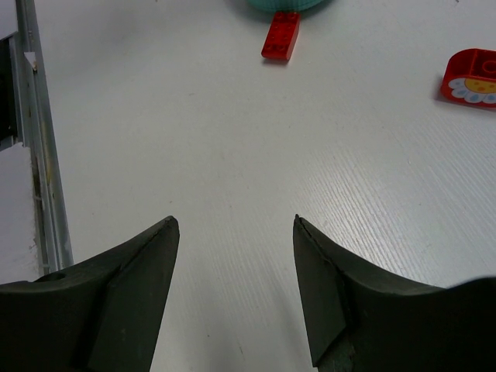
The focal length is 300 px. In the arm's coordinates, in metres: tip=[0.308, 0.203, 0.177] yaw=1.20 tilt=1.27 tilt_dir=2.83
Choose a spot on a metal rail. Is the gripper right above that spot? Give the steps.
Metal rail: pixel (36, 132)
Spot straight below the gripper: (275, 266)
Gap right in the image ~ -0.342 m
Gap up in the image ~ 0.196 m
Image right, in the arm's axes = (cos(yaw), sin(yaw)) = (cos(1.20), sin(1.20)) = (0.362, 0.932)
Image up, in the arm's axes = (-sin(yaw), cos(yaw)) = (-0.932, 0.362)
Move = gap right * image right + gap up * image up = -0.342 * (0.362, 0.932) + 0.196 * (-0.932, 0.362) = (-0.306, -0.248) m
Target = tip + move = (0.308, 0.203) + (-0.306, -0.248) = (0.002, -0.045) m
Length of the move = sqrt((-0.306)**2 + (-0.248)**2) = 0.394 m
Lined up (within 0.02 m)? 0.394 >= 0.02, so no
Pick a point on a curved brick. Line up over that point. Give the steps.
Curved brick: pixel (471, 77)
Spot straight below the gripper: (275, 266)
Gap right in the image ~ 0.190 m
Gap up in the image ~ 0.155 m
Image right, in the arm's axes = (cos(yaw), sin(yaw)) = (cos(1.20), sin(1.20)) = (0.362, 0.932)
Image up, in the arm's axes = (-sin(yaw), cos(yaw)) = (-0.932, 0.362)
Move = gap right * image right + gap up * image up = 0.190 * (0.362, 0.932) + 0.155 * (-0.932, 0.362) = (-0.076, 0.233) m
Target = tip + move = (0.308, 0.203) + (-0.076, 0.233) = (0.232, 0.436) m
Length of the move = sqrt((-0.076)**2 + 0.233**2) = 0.245 m
Lined up to begin with (within 0.02 m)? 0.245 >= 0.02, so no
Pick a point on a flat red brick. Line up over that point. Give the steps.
Flat red brick: pixel (280, 36)
Spot straight below the gripper: (275, 266)
Gap right in the image ~ 0.018 m
Gap up in the image ~ 0.268 m
Image right, in the arm's axes = (cos(yaw), sin(yaw)) = (cos(1.20), sin(1.20)) = (0.362, 0.932)
Image up, in the arm's axes = (-sin(yaw), cos(yaw)) = (-0.932, 0.362)
Move = gap right * image right + gap up * image up = 0.018 * (0.362, 0.932) + 0.268 * (-0.932, 0.362) = (-0.243, 0.114) m
Target = tip + move = (0.308, 0.203) + (-0.243, 0.114) = (0.065, 0.317) m
Length of the move = sqrt((-0.243)**2 + 0.114**2) = 0.268 m
Lined up to begin with (within 0.02 m)? 0.268 >= 0.02, so no
